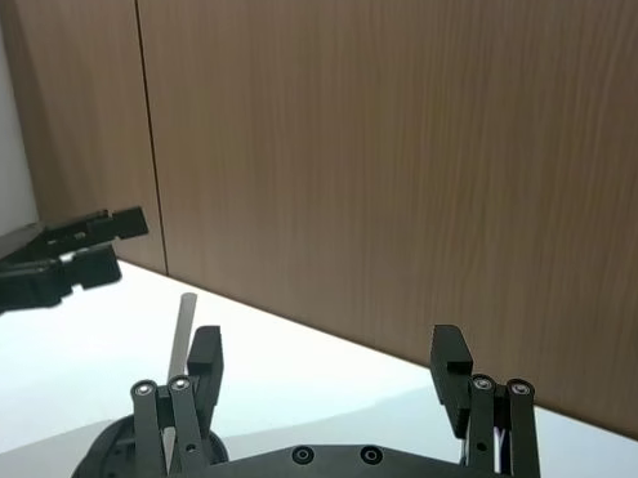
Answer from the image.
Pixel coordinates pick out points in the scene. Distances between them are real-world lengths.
Q1. how far apart point 7,30 and point 121,414
A1. 27.9 inches

Q2. Find the depth of point 480,19.
A2. 16.0 inches

Q3. Along the viewing direction, how far away is point 7,30?
A3. 32.1 inches

Q4. How far back from the lens is point 362,380?
A4. 20.5 inches

Q5. From the camera, how far is point 552,421?
A5. 18.2 inches

Q6. Camera-to-point 121,414 range?
A6. 18.6 inches

